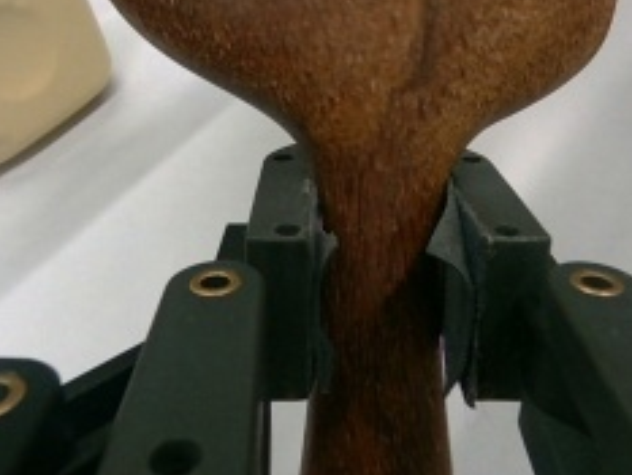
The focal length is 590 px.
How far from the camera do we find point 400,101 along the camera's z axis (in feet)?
0.282

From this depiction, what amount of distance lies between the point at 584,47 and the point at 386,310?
0.164 ft

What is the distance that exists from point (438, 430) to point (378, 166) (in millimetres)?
40

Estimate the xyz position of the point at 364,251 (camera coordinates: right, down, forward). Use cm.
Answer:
(0.7, 0.2, 8.9)

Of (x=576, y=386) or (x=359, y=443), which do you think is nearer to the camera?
(x=576, y=386)

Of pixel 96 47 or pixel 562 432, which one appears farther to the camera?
pixel 96 47

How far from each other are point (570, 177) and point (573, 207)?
0.045 feet

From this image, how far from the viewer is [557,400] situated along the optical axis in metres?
0.069

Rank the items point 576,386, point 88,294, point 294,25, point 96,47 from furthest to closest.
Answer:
point 96,47
point 88,294
point 294,25
point 576,386

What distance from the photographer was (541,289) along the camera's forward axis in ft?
0.246

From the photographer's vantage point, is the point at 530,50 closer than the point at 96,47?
Yes

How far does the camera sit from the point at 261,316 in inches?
2.80

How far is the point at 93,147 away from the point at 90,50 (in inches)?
1.53

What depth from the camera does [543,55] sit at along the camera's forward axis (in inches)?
3.36

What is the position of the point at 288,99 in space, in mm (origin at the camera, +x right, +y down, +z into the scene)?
(-4, -21, 88)

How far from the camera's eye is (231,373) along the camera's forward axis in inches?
2.40

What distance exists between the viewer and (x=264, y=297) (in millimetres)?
75

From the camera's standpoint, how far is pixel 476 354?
7.9 centimetres

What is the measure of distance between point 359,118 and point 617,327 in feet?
0.147

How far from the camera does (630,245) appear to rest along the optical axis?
0.179 m

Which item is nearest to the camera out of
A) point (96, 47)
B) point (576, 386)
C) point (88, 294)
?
point (576, 386)

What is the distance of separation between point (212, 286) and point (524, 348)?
0.138 ft

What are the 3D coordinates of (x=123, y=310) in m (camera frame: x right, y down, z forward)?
(-0.061, 0.023, 0.188)
